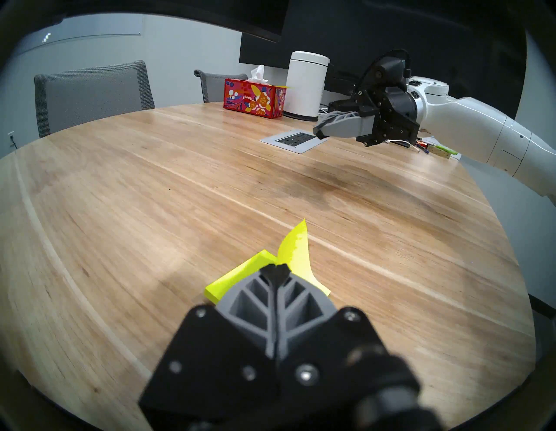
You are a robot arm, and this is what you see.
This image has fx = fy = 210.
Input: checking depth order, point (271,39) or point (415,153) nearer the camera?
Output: point (271,39)
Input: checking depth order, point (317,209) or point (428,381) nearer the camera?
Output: point (428,381)
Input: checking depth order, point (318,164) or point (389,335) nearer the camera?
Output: point (389,335)
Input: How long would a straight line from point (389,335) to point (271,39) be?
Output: 47.4 centimeters
